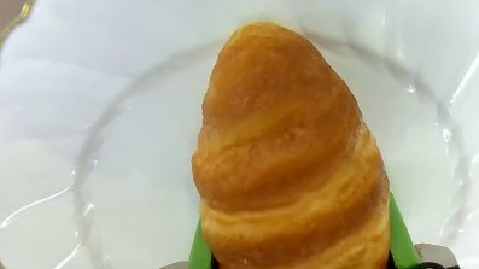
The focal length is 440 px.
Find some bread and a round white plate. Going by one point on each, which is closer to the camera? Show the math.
Bread: at (288, 206), depth ≈ 10.7 cm
Round white plate: at (70, 123), depth ≈ 12.9 cm
Comparison: 10.7 < 12.9
Closer to the camera: bread
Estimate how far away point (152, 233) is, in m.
0.153
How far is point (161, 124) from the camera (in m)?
0.133
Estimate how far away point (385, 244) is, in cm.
11.4
